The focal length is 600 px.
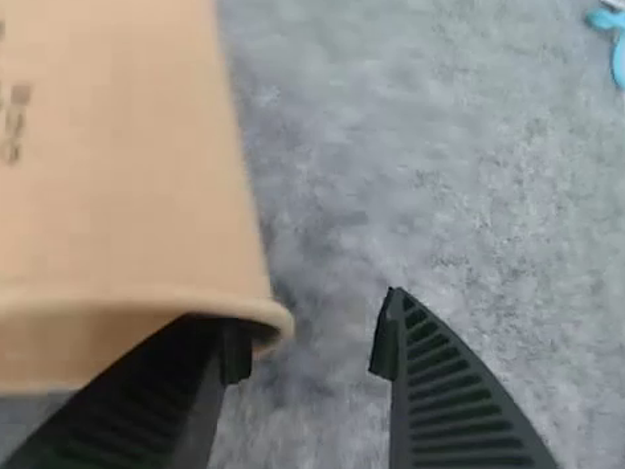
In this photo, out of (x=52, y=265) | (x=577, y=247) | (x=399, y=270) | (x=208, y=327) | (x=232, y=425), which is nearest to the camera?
(x=52, y=265)

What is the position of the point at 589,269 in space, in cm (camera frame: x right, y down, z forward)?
(13.6, 1.7, 29.9)

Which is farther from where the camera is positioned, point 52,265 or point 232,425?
point 232,425

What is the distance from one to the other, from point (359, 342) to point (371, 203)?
50 mm

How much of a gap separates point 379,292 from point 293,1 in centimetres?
10.7

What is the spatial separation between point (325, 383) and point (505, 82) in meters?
0.183

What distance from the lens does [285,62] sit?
0.202m

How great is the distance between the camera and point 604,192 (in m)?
0.328

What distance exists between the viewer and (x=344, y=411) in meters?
0.186

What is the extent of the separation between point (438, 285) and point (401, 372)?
4.90 inches

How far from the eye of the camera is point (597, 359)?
0.935 ft

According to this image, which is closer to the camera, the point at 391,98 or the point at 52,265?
the point at 52,265

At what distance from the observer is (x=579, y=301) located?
286 mm

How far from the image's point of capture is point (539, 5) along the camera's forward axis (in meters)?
0.332

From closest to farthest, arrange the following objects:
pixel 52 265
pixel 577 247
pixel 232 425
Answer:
1. pixel 52 265
2. pixel 232 425
3. pixel 577 247

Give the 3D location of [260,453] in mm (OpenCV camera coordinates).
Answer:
(-14, 59, 164)

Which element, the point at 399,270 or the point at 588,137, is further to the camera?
the point at 588,137

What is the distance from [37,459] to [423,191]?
0.178 meters

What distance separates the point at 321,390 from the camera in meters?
0.182

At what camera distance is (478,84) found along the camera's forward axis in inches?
10.84

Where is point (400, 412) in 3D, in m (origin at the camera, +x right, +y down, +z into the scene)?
(0.014, 0.028, 0.097)

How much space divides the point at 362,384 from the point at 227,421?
5.0cm

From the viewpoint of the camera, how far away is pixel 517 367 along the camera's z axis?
0.803 feet
